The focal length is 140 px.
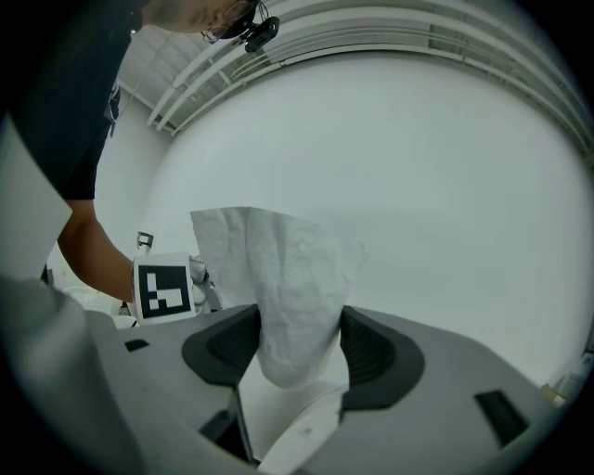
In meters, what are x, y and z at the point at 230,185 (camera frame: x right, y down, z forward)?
(-0.269, -0.203, 0.499)

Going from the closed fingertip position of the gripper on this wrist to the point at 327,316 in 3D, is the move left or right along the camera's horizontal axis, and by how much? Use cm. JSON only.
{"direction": "right", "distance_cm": 2.8}

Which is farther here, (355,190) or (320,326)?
(355,190)

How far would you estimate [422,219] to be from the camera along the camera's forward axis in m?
0.26

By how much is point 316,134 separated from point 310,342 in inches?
21.05

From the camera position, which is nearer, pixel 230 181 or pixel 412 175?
pixel 412 175

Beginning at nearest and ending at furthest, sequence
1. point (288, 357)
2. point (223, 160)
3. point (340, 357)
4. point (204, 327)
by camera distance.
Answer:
point (204, 327), point (288, 357), point (340, 357), point (223, 160)

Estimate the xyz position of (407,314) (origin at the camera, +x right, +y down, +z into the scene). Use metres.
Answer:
(0.229, 0.163, 0.229)

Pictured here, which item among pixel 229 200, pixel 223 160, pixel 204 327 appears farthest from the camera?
pixel 223 160

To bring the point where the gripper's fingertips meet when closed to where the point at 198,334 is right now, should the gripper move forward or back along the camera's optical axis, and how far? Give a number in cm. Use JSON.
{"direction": "back", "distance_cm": 5.3}

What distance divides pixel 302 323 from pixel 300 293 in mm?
24

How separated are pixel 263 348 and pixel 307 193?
0.35 meters

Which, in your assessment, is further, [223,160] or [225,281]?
[223,160]

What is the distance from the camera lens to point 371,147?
0.33 meters

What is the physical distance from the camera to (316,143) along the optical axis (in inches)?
15.68

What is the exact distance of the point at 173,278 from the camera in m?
0.13

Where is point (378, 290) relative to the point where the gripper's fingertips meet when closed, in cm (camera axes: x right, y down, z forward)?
(17.4, 6.1, 15.6)

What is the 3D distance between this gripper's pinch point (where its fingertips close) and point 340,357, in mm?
279

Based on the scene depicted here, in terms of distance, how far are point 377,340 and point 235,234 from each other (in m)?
0.12

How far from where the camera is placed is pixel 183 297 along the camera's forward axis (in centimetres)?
13.2

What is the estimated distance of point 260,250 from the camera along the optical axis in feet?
0.32

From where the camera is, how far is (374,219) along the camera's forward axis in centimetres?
29.5

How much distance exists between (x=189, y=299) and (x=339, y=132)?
54.7 centimetres

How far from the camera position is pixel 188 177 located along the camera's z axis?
0.70 m

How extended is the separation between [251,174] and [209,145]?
596mm

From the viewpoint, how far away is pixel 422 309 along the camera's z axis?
219mm

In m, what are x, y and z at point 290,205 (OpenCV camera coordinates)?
(-0.023, -0.086, 0.377)
